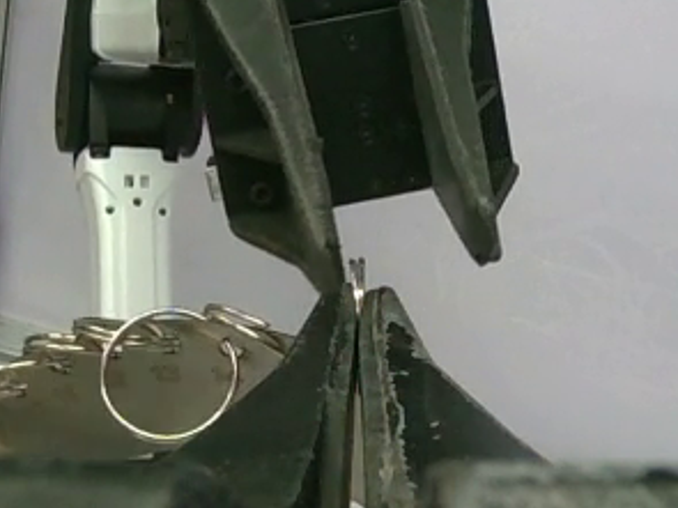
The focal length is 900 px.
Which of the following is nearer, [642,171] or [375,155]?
[375,155]

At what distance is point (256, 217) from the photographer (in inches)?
9.06

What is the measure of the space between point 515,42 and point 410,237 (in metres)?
0.201

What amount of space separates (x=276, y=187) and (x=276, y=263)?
2.074 feet

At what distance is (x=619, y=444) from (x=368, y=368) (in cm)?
85.0

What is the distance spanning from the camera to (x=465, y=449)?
82mm

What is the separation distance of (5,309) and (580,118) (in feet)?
1.910

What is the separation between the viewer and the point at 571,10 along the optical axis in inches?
28.85

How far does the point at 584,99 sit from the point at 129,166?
1.303ft

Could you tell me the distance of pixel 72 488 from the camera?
0.035 meters

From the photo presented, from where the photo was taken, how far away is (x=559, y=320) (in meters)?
0.847

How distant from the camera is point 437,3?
0.200 meters

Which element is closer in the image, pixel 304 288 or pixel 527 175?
pixel 527 175

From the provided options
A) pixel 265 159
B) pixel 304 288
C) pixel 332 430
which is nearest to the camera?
pixel 332 430

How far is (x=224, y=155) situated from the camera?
229 mm

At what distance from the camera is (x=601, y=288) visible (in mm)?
829

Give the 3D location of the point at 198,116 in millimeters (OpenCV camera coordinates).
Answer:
(-94, -93, 603)

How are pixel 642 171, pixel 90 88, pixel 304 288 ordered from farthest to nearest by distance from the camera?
1. pixel 304 288
2. pixel 642 171
3. pixel 90 88

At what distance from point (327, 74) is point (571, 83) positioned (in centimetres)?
57.1

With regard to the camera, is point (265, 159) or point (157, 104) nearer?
point (265, 159)

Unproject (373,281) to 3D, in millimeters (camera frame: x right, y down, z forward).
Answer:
(33, 25, 852)

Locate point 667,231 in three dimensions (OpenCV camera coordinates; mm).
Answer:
(296, -21, 800)

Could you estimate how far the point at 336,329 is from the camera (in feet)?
0.392
